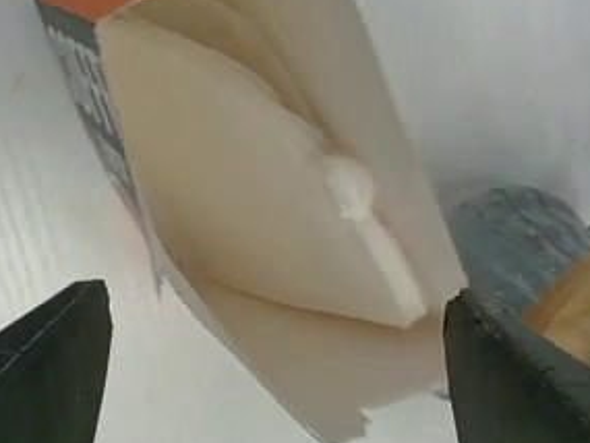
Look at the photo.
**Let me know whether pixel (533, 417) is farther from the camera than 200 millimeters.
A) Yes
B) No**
B) No

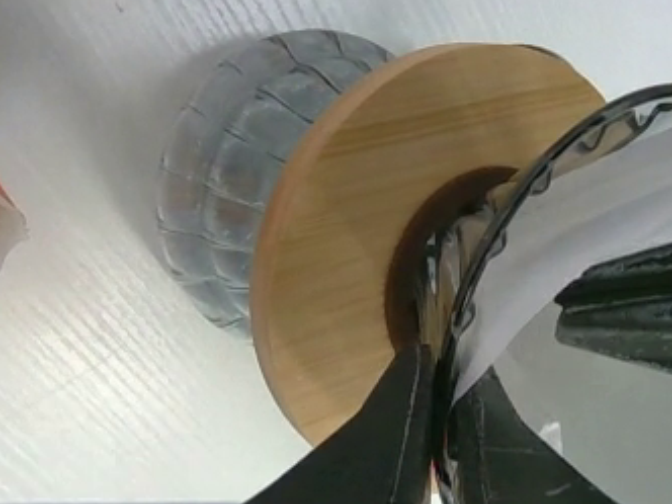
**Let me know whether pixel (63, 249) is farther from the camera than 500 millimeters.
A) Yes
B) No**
B) No

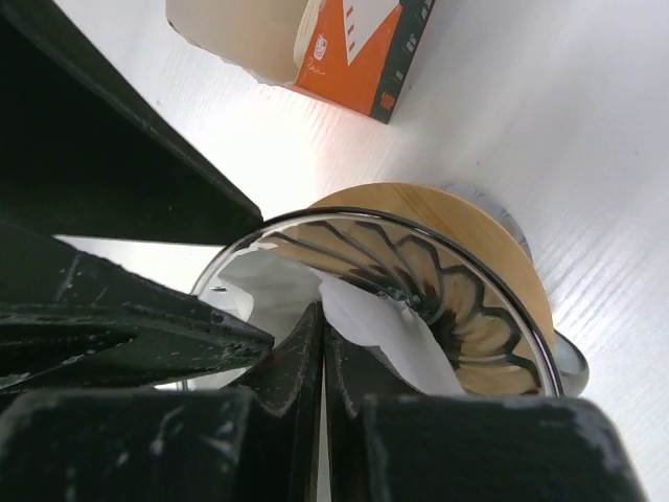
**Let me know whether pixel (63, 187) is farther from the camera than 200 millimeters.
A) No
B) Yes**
A) No

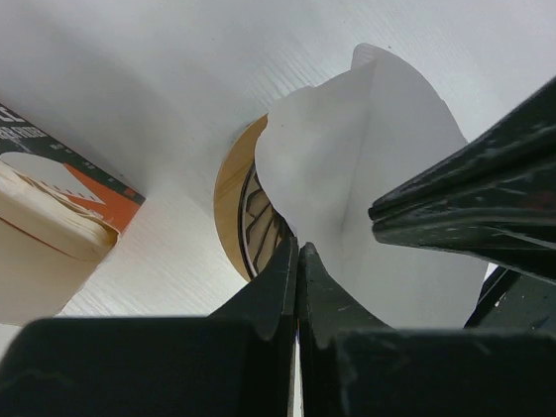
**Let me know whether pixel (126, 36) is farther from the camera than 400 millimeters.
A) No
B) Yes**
A) No

